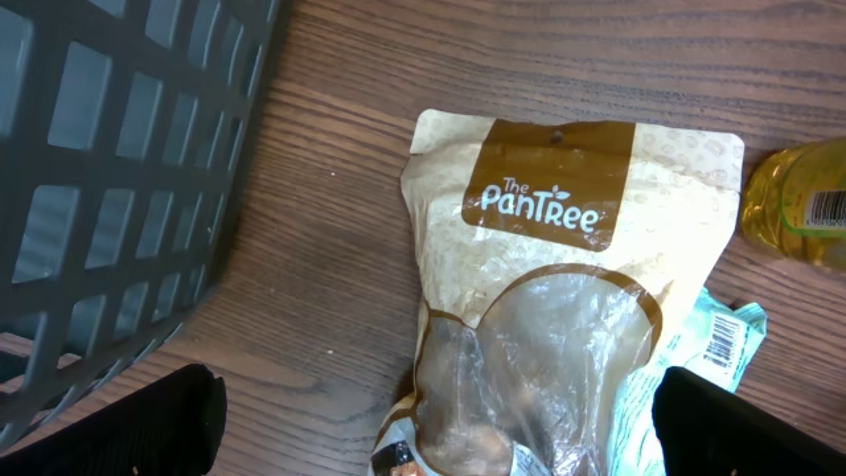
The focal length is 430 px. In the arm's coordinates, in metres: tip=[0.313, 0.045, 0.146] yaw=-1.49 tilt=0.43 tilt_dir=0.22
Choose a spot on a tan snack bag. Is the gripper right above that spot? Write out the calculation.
Tan snack bag: pixel (574, 216)
Spot straight below the gripper: (438, 302)
Offset right in the image ≈ 0.062 m
Offset up in the image ≈ 0.042 m
Image right, in the arm's axes = (cos(yaw), sin(yaw)) = (cos(-1.49), sin(-1.49)) = (0.081, -0.997)
Image up, in the arm's axes = (-sin(yaw), cos(yaw)) = (0.997, 0.081)
Move = offset right × image right + offset up × image up = 0.062 × (0.081, -0.997) + 0.042 × (0.997, 0.081) = (0.047, -0.058) m
Target = tip + move = (0.313, 0.045) + (0.047, -0.058) = (0.360, -0.013) m
Distance to move = √(0.047² + (-0.058)²) = 0.075 m
Lined up (within 0.02 m)? 0.075 ≥ 0.02, so no
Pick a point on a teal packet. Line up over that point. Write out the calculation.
Teal packet: pixel (715, 344)
Spot straight below the gripper: (438, 302)
Offset right in the image ≈ 0.141 m
Offset up in the image ≈ -0.022 m
Image right, in the arm's axes = (cos(yaw), sin(yaw)) = (cos(-1.49), sin(-1.49)) = (0.081, -0.997)
Image up, in the arm's axes = (-sin(yaw), cos(yaw)) = (0.997, 0.081)
Move = offset right × image right + offset up × image up = 0.141 × (0.081, -0.997) + (-0.022) × (0.997, 0.081) = (-0.011, -0.142) m
Target = tip + move = (0.313, 0.045) + (-0.011, -0.142) = (0.302, -0.097) m
Distance to move = √((-0.011)² + (-0.142)²) = 0.142 m
Lined up already (within 0.02 m)? 0.142 ≥ 0.02, so no
